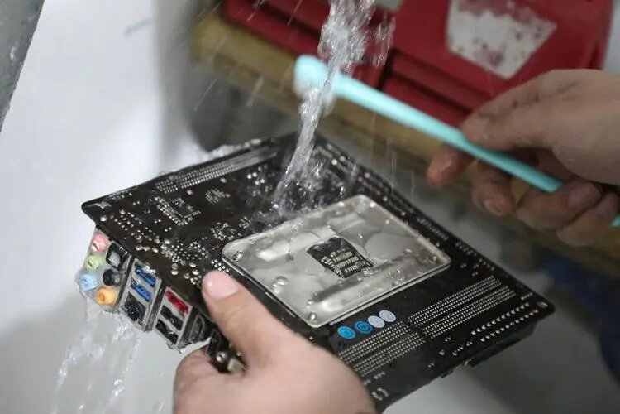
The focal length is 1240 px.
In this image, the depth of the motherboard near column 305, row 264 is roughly 60.6 cm.
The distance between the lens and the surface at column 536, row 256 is 75.3 cm.
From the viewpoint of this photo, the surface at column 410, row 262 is 62.3 cm away.
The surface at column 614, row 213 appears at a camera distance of 66.2 cm.
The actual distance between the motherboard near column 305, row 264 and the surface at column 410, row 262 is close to 5.5 cm.
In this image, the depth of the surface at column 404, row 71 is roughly 72.8 cm.
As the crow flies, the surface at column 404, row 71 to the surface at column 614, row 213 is 15.0 cm.
